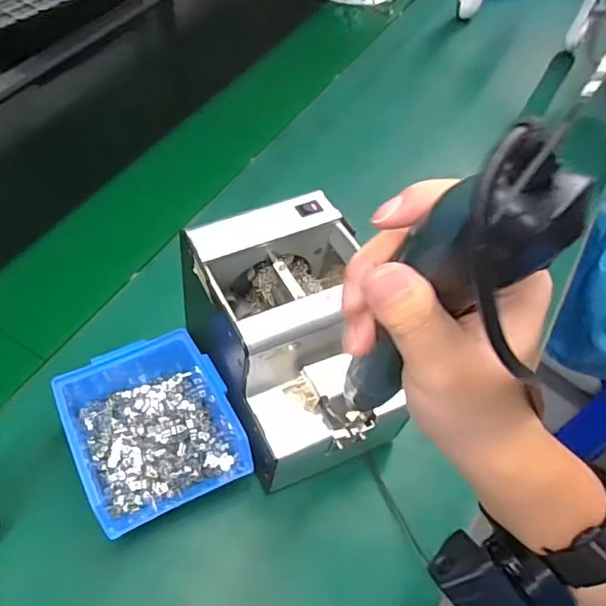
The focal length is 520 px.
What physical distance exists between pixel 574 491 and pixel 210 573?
0.837 feet

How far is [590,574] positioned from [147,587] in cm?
28.2

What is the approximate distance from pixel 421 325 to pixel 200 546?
0.289 metres

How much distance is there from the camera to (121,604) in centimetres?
35.8

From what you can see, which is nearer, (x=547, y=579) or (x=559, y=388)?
(x=547, y=579)

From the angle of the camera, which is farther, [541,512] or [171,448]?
[171,448]

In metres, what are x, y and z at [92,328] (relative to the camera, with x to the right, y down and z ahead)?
(-0.226, 0.029, 0.516)

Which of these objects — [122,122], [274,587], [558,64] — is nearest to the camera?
[274,587]

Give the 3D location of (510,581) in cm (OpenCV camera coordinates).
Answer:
(9.6, 13.6, 27.0)

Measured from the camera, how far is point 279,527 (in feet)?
1.359

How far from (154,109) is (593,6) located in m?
1.246

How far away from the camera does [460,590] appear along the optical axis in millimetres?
273

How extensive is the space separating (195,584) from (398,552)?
0.159m

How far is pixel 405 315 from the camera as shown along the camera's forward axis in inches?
8.26

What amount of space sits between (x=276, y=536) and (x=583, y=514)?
223mm

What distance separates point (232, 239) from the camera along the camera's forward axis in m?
0.403

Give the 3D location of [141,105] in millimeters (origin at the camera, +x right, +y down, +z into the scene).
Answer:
(-547, -647, 1672)

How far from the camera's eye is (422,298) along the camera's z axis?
0.209 meters

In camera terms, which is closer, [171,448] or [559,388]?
[171,448]

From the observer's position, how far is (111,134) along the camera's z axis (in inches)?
64.13

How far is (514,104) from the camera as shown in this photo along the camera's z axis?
2.847ft

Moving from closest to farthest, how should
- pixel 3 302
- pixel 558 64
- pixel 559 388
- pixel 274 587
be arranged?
pixel 274 587 < pixel 3 302 < pixel 558 64 < pixel 559 388

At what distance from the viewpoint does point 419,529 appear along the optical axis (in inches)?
16.55
